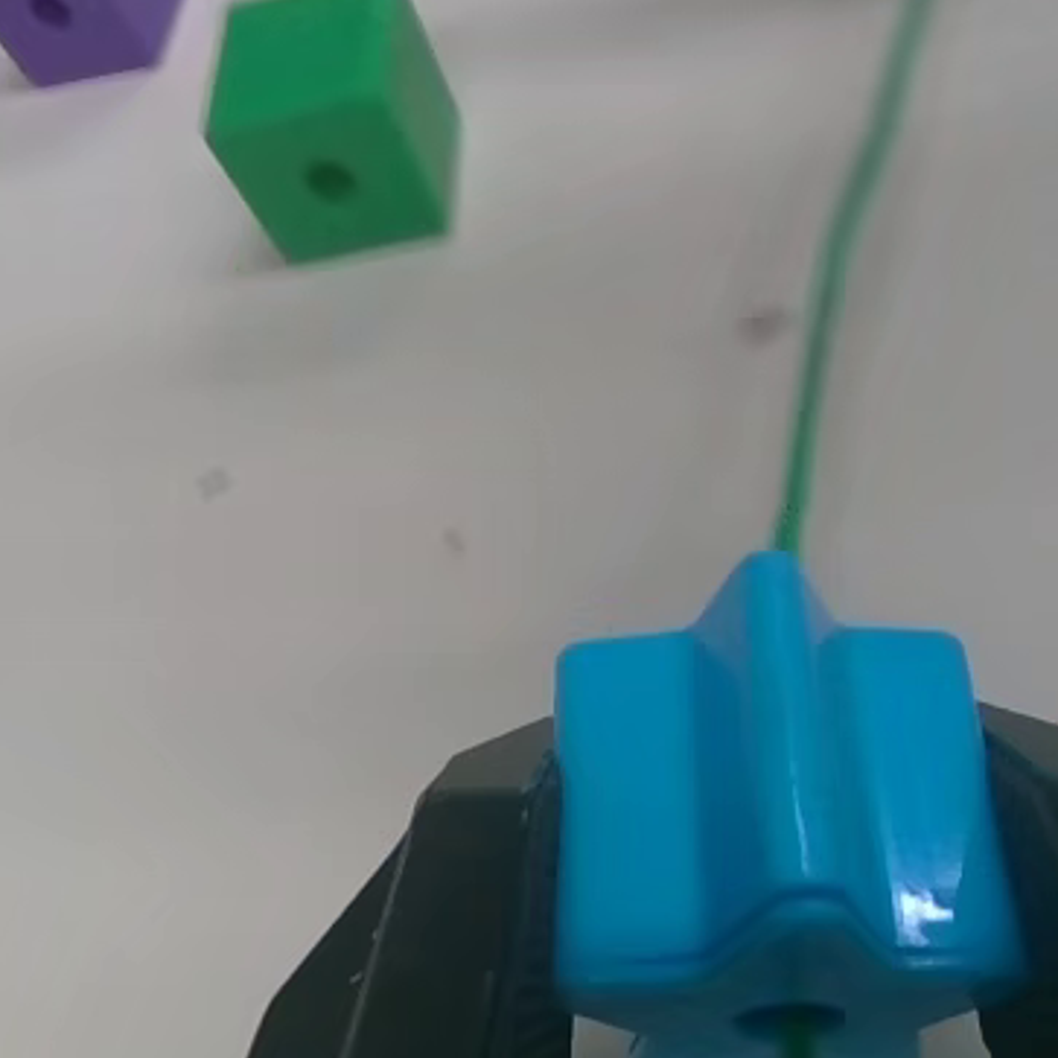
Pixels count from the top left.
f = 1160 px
Operator: Which one is more in the foreground, the purple block seen at column 80, row 10 or the blue plastic block seen at column 779, row 820? Tell me briefly.
Robot: It's the blue plastic block.
Operator: What does the blue plastic block seen at column 779, row 820 measure across? Tell me briefly.
Robot: 2.9 centimeters wide.
